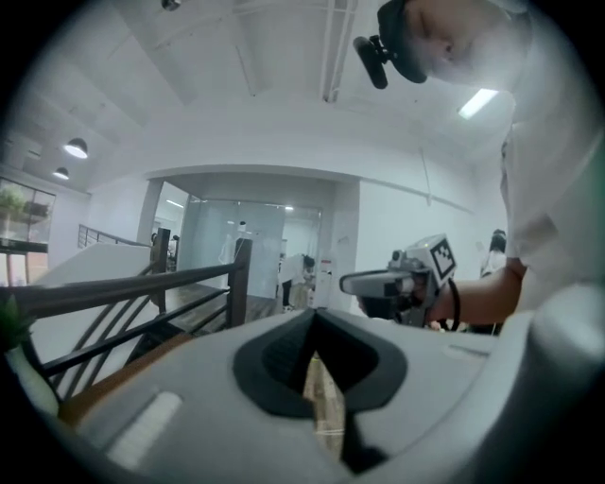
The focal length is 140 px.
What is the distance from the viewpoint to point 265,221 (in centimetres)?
372.3

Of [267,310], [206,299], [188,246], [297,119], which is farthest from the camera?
[188,246]

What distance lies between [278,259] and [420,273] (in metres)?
3.672

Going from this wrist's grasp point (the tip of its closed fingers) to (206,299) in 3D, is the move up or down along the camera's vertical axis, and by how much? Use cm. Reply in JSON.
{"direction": "down", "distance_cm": 40.4}

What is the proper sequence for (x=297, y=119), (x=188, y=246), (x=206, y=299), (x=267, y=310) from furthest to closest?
(x=188, y=246), (x=267, y=310), (x=297, y=119), (x=206, y=299)

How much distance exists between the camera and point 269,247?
370.0 centimetres

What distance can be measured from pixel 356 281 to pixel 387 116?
2.813 meters

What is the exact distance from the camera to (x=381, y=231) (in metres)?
1.673

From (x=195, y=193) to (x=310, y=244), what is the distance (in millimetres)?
3515

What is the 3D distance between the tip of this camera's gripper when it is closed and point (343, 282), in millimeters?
118

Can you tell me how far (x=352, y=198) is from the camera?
6.812ft

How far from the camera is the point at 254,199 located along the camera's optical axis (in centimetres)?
366.3

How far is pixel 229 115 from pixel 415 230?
326.5cm

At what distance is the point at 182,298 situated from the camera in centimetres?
221.6

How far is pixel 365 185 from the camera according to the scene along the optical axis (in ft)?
5.637

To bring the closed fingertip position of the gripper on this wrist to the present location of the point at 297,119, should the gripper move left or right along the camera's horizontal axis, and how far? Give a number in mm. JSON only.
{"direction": "left", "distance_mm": 147}

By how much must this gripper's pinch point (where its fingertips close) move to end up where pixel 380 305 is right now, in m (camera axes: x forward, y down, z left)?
(0.110, 0.062, -0.120)

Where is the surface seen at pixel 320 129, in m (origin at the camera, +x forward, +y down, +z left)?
(1.692, -1.542, -0.194)

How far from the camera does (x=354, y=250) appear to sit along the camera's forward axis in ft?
5.667

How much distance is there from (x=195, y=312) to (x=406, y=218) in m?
3.570

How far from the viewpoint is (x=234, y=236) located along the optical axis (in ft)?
11.993

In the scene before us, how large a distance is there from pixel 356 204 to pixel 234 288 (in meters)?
1.788

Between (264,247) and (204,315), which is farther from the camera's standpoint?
(264,247)

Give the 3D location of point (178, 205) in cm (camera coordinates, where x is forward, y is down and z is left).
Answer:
(519.1, -157.6, 594.9)

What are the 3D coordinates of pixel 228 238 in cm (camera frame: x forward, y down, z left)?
(364.5, -2.6, 216.8)
